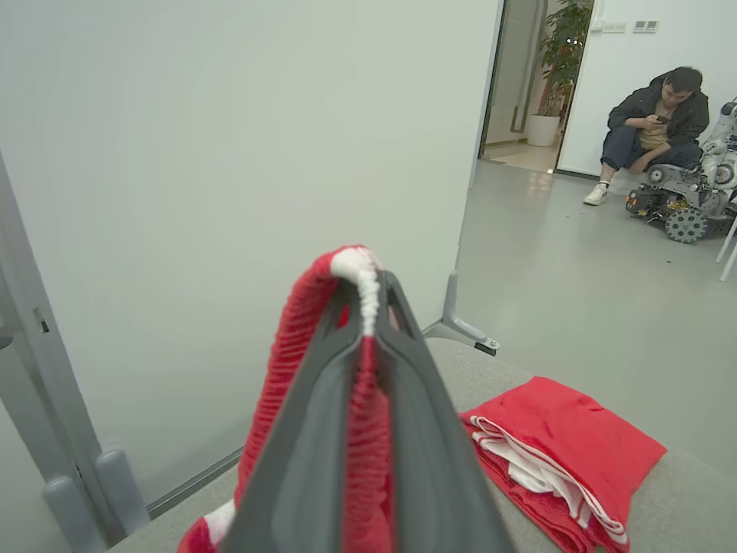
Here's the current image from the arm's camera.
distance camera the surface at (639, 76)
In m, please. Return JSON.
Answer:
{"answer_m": 2.864}
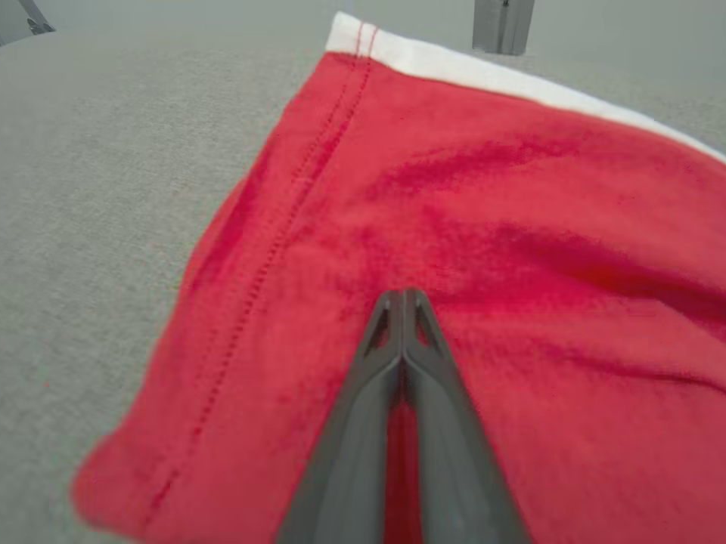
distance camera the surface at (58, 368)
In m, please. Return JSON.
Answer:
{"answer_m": 0.137}
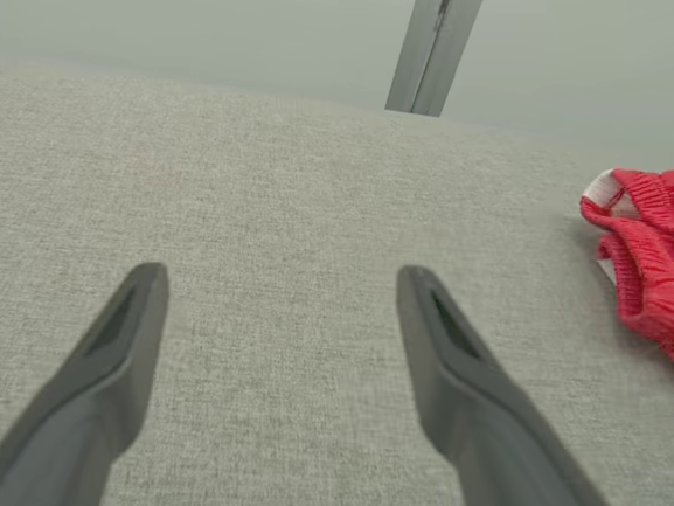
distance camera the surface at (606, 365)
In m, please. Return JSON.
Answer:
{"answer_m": 0.249}
